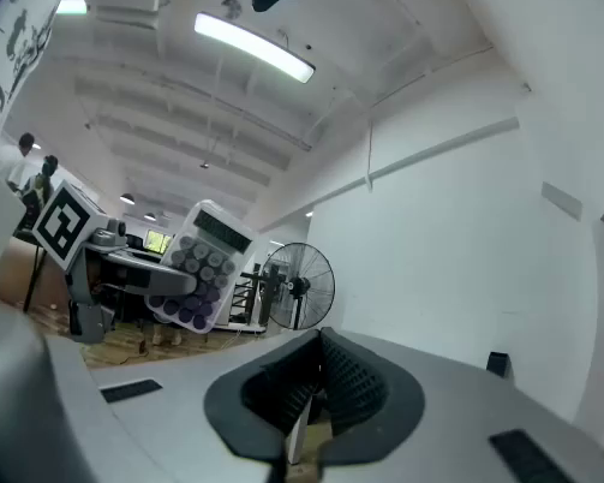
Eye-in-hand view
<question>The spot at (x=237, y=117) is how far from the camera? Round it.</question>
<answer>286 centimetres.</answer>
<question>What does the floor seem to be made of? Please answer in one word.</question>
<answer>Wood</answer>
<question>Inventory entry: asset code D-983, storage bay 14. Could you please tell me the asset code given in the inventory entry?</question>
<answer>The asset code is D-983.</answer>
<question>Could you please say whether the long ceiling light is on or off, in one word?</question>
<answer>On</answer>
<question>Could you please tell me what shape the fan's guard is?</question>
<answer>Round, like a circle</answer>
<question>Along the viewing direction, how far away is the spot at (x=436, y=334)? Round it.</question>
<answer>82 centimetres.</answer>
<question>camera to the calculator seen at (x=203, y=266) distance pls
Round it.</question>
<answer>21 centimetres.</answer>
